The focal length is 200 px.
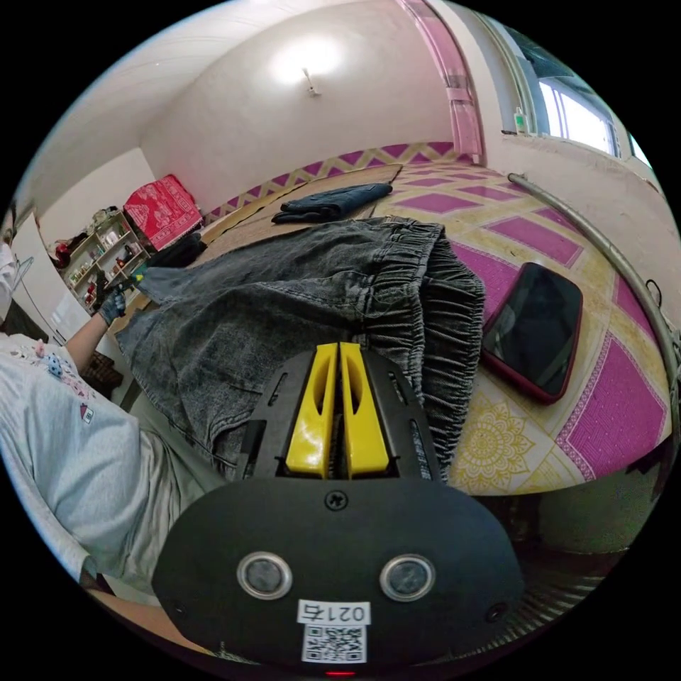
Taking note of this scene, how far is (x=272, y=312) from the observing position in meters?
0.27

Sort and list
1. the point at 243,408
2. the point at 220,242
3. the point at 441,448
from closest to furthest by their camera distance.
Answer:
1. the point at 441,448
2. the point at 243,408
3. the point at 220,242

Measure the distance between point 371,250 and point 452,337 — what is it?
0.19 metres

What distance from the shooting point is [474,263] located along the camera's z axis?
26.6cm

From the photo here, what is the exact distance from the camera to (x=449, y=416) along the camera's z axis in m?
0.15

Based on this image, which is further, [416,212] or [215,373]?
[416,212]

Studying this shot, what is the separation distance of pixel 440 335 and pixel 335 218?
0.50m

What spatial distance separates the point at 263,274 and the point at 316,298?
24.7cm

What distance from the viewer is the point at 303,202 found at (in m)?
0.61

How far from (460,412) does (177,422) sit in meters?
0.39

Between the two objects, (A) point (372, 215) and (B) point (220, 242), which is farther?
(B) point (220, 242)

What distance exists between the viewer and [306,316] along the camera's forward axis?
0.25 metres

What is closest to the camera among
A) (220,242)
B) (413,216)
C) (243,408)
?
(243,408)

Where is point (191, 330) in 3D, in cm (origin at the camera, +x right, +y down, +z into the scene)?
(-30.5, -3.0, 33.6)

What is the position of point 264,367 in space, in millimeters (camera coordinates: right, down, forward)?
(-102, 28, 249)

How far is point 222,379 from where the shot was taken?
0.26 metres

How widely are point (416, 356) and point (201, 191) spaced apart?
3.94 meters

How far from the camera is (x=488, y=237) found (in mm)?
304

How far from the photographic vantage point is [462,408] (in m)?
0.15

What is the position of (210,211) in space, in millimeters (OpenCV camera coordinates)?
(-2209, -2228, 2464)

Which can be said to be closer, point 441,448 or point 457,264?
point 441,448

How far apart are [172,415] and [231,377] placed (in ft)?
0.52

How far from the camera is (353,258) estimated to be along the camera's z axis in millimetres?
293
